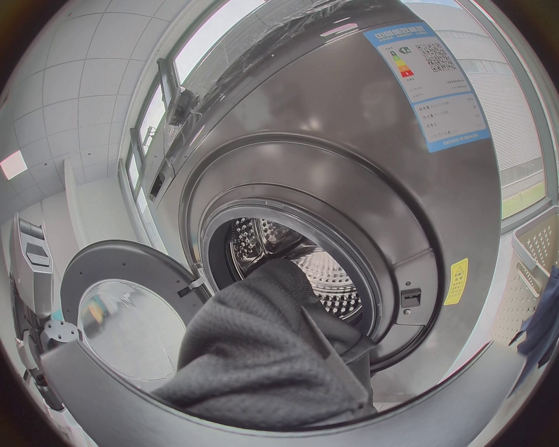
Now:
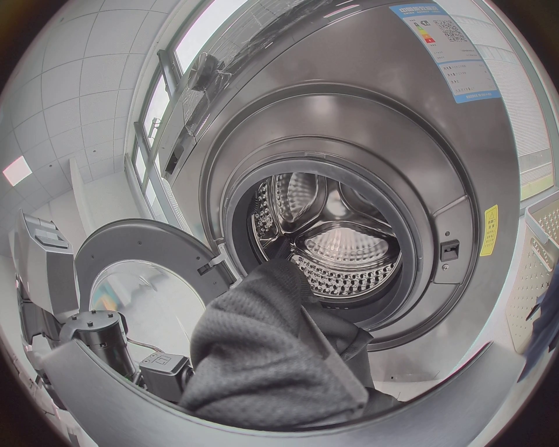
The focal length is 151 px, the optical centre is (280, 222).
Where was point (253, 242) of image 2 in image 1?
[231, 266]
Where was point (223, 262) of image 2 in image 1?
[202, 285]
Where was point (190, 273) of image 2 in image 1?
[171, 296]
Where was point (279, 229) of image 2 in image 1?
[263, 249]
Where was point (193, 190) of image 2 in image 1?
[174, 217]
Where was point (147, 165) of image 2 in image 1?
[140, 173]
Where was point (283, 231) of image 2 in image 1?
[266, 252]
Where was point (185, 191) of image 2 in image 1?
[168, 216]
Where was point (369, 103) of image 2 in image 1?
[328, 154]
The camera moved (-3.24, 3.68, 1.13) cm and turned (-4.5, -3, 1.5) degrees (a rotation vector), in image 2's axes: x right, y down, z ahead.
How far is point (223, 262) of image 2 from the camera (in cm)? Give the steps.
Match in image 1: (202, 285)
Lens distortion: too large to triangulate
Estimated depth ≈ 33.2 cm
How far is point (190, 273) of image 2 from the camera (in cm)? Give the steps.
Match in image 1: (171, 296)
Lens distortion: too large to triangulate
Estimated depth ≈ 28.2 cm
